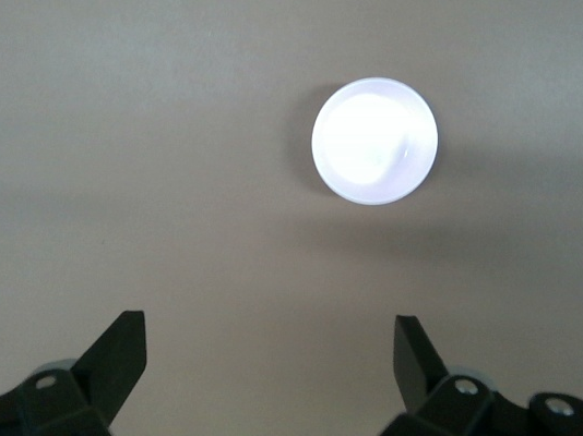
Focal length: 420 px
jaw alignment to the white bowl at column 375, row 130: Right 89 millimeters; up 88 millimeters
gripper approach offset of the white bowl: 278 millimeters
